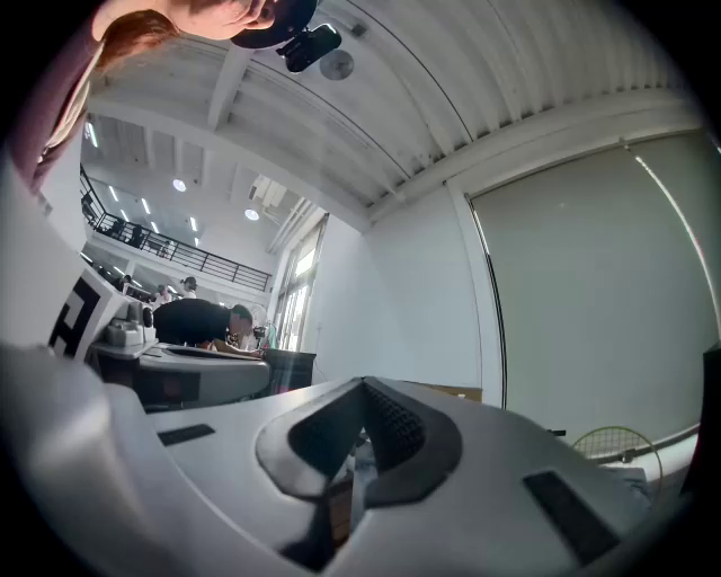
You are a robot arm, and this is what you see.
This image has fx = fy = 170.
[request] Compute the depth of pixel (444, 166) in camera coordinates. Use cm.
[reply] about 134 cm
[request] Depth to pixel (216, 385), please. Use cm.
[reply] about 9 cm
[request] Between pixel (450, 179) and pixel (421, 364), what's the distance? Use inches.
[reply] about 66 in
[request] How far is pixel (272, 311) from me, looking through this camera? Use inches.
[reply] about 198 in
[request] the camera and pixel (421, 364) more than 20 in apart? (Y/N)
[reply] Y
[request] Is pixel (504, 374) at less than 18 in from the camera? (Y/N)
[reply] N
